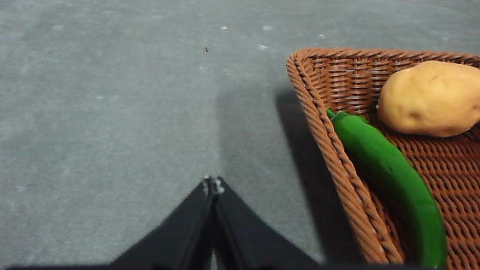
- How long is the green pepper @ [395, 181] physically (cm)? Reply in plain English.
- Around 12.4 centimetres long.
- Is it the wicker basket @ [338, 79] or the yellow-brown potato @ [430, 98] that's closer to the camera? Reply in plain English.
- The yellow-brown potato.
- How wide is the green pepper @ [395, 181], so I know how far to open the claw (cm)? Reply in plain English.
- 3.0 centimetres, roughly.
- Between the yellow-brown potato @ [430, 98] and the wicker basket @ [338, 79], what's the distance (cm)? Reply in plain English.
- About 8.5 centimetres, straight-line.
